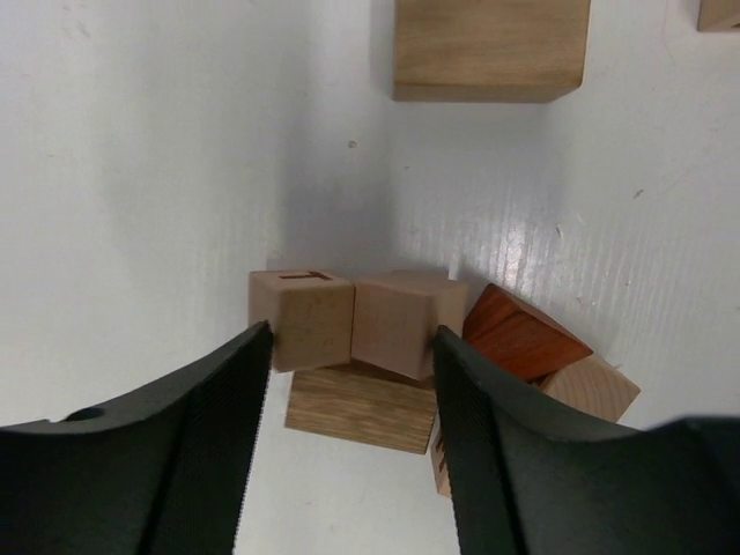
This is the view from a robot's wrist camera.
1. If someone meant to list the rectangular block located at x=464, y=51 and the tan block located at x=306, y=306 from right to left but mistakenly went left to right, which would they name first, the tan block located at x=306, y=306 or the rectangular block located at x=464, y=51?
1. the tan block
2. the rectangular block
1
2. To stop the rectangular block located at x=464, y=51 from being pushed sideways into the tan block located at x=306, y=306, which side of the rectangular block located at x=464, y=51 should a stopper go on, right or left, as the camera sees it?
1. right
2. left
2
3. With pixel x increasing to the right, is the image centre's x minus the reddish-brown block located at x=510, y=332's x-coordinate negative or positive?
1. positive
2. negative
2
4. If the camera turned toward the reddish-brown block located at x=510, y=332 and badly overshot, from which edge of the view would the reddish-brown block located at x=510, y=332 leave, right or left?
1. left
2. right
1
